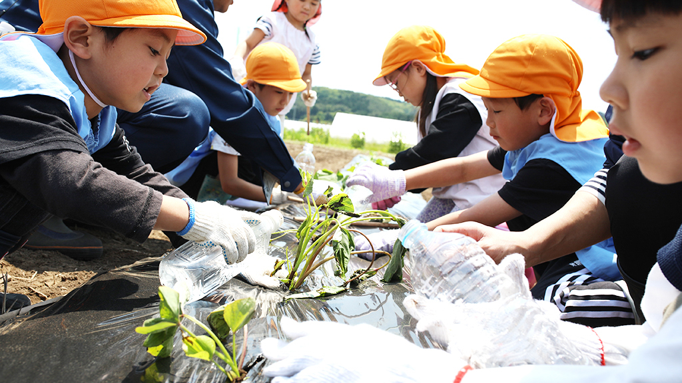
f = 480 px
How far away from the viewer does the plastic water bottle at (210, 262) sit in cm? Digits only. 78.2
Find the depth of the orange cap at (540, 78). [cm] Digits only. 91.1
Depth reading at the white glove at (220, 229) in cm? Digits only. 69.5
Can you see whether the boy wearing orange cap at (531, 155) or point (50, 170) is farther from the camera? boy wearing orange cap at (531, 155)
If I'm looking through this camera, how far away is point (654, 34) in cm? Digits only. 42.9
between point (630, 225) and point (248, 130) which is further from camera point (248, 130)
